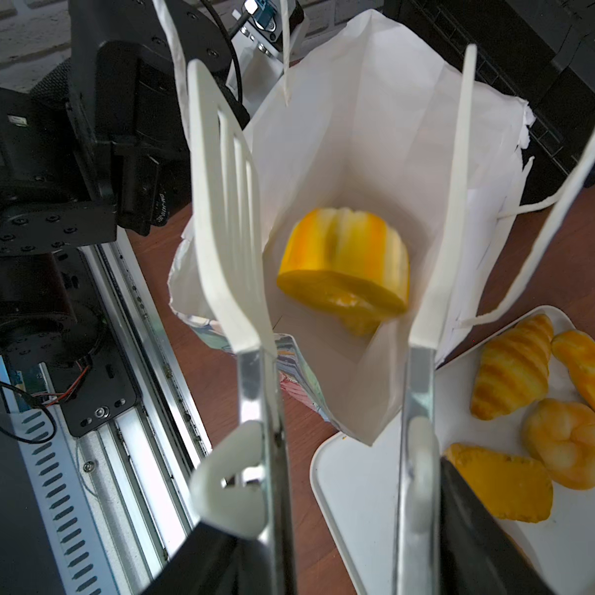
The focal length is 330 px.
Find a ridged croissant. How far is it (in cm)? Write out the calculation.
Location: (510, 383)
Endpoints: (507, 413), (515, 325)
Span in the image = sqrt((515 - 507)**2 + (413 - 325)**2) = 88 px
True span ~ 9.8 cm
Distance from the camera = focal length * true span / span in the image = 330 * 9.8 / 88 = 36.8 cm
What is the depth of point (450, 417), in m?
0.396
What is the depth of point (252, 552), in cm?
5.6
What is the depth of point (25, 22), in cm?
37.6
